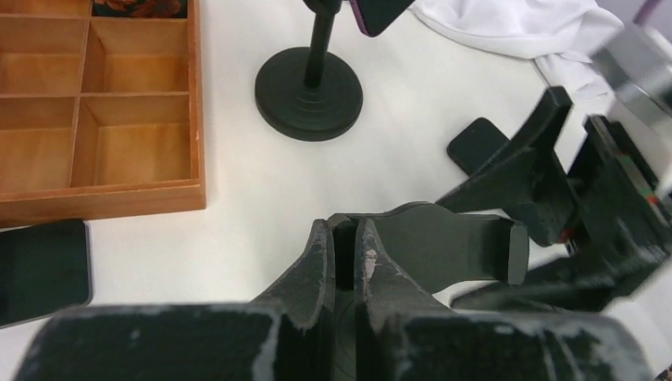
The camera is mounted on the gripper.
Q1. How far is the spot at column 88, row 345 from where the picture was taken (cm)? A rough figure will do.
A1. 3 centimetres

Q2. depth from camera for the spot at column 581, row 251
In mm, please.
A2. 202 millimetres

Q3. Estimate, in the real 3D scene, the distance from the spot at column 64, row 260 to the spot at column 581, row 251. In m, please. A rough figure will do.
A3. 0.35 metres

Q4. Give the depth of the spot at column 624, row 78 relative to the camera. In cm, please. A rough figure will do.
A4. 17 centimetres

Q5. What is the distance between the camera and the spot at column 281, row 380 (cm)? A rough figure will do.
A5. 4 centimetres

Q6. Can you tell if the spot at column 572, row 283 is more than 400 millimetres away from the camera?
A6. No

